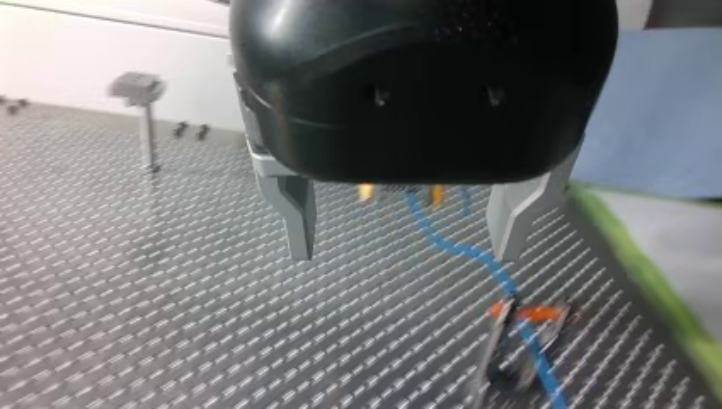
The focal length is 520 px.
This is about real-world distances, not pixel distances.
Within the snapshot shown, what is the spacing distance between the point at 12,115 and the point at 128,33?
503mm

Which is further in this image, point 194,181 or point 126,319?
point 194,181

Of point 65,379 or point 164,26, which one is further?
point 164,26

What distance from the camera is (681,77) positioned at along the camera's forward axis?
1.018 meters

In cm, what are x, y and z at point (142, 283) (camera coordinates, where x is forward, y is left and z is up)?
(43.0, 18.6, -5.2)

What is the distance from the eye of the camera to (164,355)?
1.214 ft

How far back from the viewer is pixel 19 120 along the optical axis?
65.6 cm

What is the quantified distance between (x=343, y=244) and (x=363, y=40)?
462mm

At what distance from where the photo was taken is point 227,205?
562 millimetres

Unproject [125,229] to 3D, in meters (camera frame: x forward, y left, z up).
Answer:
(0.493, 0.230, -0.008)

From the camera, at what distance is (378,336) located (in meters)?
0.427

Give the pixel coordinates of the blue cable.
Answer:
(452, 247)

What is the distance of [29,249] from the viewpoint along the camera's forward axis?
44.4 cm

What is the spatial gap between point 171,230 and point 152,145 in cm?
14.3

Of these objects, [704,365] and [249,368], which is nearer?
[249,368]

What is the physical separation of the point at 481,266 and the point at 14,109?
62.9 centimetres

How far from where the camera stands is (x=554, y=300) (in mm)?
507

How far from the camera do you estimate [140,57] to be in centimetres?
112.0
